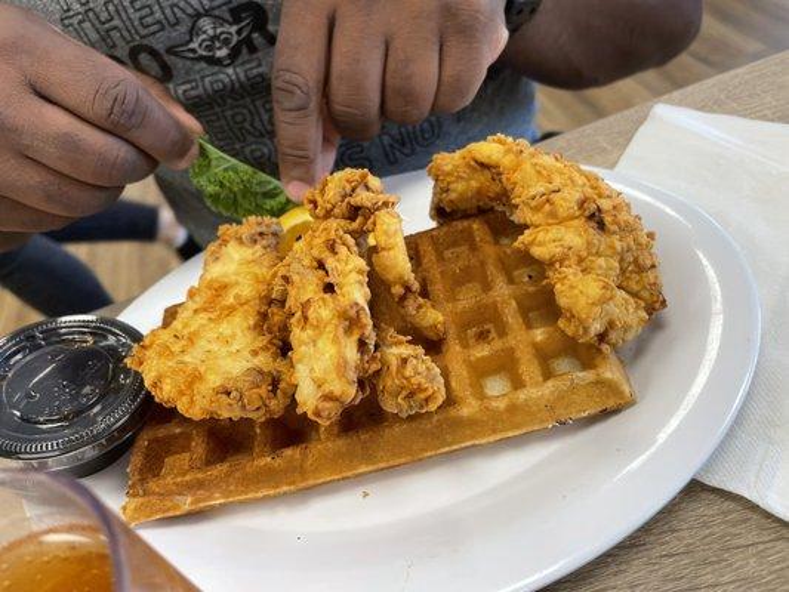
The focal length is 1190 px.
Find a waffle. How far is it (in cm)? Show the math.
Pixel: (474, 369)
Endpoints: (123, 511), (558, 315)
Apparent size = √((558 − 123)² + (511 − 315)²) = 477 px
Actual size ≈ 18.1 cm
Depth = focal length × actual size ÷ apparent size = 1190 × 18.1 ÷ 477 = 45.2 cm
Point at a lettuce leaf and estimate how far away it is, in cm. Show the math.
Pixel: (236, 185)
Endpoints: (194, 163), (286, 210)
Apparent size = √((286 − 194)² + (210 − 163)²) = 103 px
Actual size ≈ 4.7 cm
Depth = focal length × actual size ÷ apparent size = 1190 × 4.7 ÷ 103 = 54.3 cm
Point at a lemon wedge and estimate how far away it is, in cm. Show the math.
Pixel: (293, 227)
Endpoints: (281, 253), (302, 206)
Apparent size = √((302 − 281)² + (253 − 206)²) = 51 px
Actual size ≈ 2.2 cm
Depth = focal length × actual size ÷ apparent size = 1190 × 2.2 ÷ 51 = 51.3 cm
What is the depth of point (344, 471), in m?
0.433
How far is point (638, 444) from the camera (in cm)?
41.2
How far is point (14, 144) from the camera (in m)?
0.496
